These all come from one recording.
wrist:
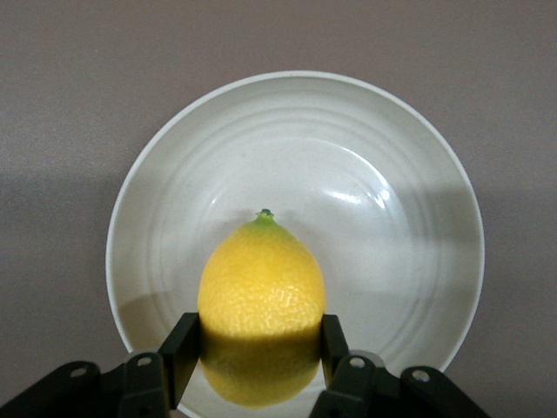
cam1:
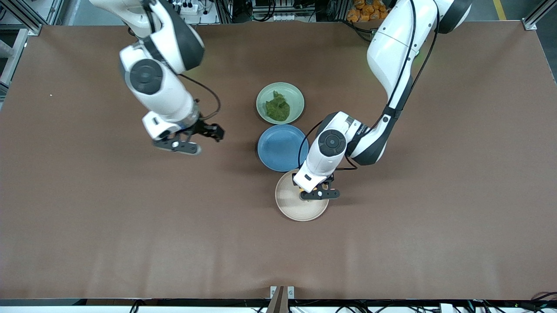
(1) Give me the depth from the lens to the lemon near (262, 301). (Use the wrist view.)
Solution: Approximately 134 mm
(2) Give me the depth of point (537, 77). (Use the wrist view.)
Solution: Approximately 204 mm
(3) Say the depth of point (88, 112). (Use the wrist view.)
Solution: Approximately 184 mm
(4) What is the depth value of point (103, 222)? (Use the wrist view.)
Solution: Approximately 190 mm
